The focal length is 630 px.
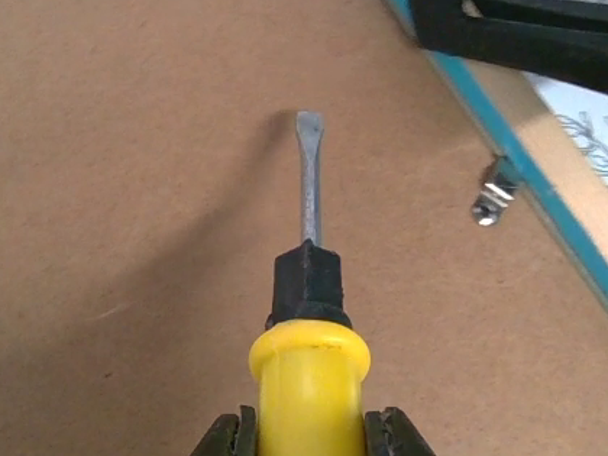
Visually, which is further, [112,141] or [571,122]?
[571,122]

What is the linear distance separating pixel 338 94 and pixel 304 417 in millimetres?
102

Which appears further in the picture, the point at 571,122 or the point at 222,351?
the point at 571,122

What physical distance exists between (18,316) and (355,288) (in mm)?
76

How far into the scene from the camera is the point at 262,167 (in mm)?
156

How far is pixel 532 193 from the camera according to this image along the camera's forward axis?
17.1 centimetres

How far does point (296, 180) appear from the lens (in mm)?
157

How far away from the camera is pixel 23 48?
150mm

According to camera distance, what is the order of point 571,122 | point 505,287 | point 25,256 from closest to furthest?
point 25,256, point 505,287, point 571,122

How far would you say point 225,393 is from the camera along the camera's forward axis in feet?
0.454

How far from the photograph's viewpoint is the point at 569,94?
197 millimetres

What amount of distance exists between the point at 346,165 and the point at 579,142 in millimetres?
81

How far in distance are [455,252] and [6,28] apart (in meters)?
0.125

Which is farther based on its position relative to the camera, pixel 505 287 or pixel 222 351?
pixel 505 287

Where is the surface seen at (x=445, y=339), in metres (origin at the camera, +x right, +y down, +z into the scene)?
(0.035, 0.027, 0.155)

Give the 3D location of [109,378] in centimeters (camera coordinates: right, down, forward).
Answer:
(-4.2, 3.2, 13.4)

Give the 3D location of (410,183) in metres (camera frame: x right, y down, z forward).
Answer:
(0.028, -0.012, 0.164)

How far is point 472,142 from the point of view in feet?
0.565

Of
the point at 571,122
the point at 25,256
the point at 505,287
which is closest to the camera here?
the point at 25,256

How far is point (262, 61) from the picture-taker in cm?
16.4

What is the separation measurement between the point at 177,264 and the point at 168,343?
1.8cm

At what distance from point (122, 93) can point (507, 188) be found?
10.2 centimetres

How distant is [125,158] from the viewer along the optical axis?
148 millimetres
